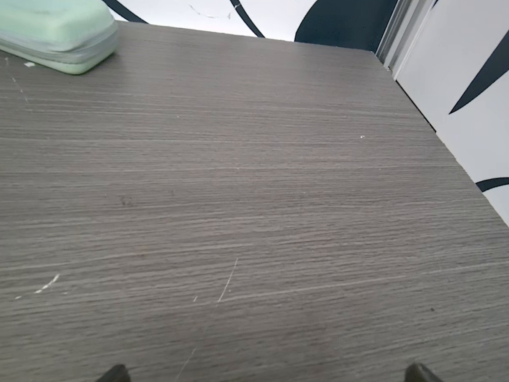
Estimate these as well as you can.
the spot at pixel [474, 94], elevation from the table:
3 centimeters.
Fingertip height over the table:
5 centimeters.
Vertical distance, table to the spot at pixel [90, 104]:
0 centimeters.
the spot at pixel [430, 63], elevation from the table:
2 centimeters.
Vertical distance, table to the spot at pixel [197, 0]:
2 centimeters.
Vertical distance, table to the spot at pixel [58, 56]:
2 centimeters.
